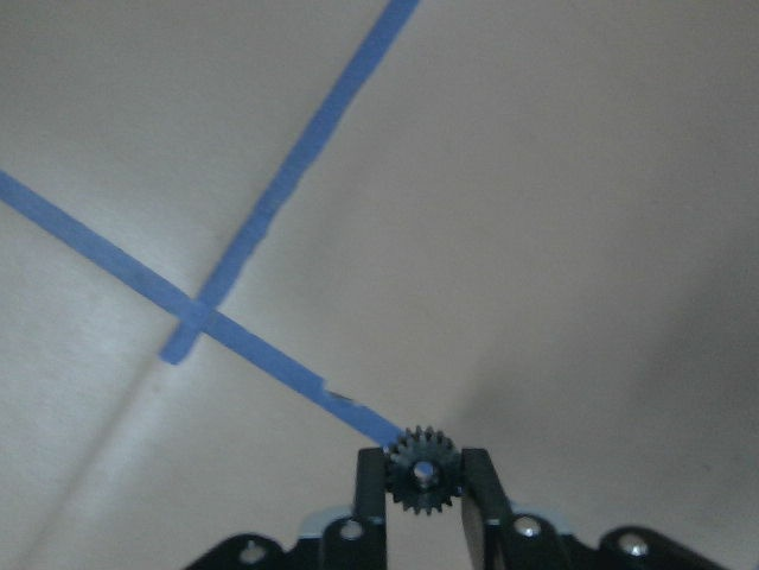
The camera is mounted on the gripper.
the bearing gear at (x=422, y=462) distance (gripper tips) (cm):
1.7
